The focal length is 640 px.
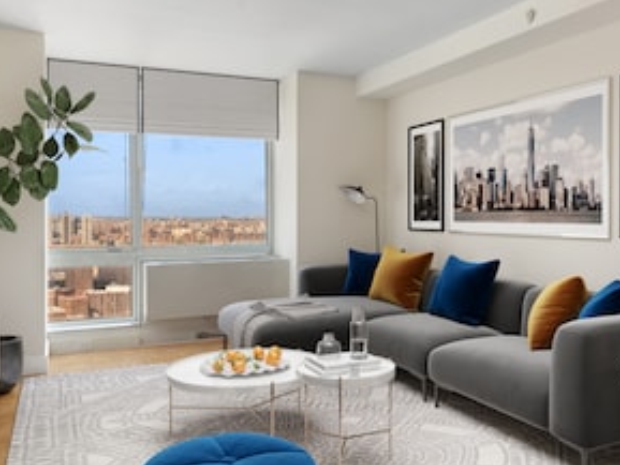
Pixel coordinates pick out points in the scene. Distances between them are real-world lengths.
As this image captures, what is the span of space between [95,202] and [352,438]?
376 cm

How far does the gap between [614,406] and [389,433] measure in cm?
121

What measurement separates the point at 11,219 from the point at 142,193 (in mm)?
1692

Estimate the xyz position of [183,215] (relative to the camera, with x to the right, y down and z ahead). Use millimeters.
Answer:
(-1224, -179, 6543)

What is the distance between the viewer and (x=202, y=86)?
639 cm

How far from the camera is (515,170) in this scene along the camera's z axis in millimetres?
4686

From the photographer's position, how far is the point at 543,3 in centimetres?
389

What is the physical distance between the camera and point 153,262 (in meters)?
6.36

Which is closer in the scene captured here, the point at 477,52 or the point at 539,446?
the point at 539,446

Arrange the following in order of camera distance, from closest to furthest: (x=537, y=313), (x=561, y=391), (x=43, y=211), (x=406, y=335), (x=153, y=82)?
(x=561, y=391) → (x=537, y=313) → (x=406, y=335) → (x=43, y=211) → (x=153, y=82)

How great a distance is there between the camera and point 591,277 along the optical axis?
4014 millimetres

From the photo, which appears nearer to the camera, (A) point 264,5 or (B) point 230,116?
(A) point 264,5

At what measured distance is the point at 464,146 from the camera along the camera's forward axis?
5.26 metres

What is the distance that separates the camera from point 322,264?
242 inches

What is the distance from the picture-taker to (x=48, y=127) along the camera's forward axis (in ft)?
17.9

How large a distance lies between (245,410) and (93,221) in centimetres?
294

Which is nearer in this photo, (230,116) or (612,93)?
(612,93)

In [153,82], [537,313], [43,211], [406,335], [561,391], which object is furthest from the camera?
[153,82]

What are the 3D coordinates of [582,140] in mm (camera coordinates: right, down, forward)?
(1797, -607, 4052)

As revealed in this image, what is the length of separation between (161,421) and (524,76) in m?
3.40

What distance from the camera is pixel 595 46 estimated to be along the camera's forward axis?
12.9ft

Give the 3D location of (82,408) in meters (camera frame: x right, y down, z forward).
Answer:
(-1.41, 1.11, 4.28)

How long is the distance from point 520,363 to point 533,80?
2234 mm
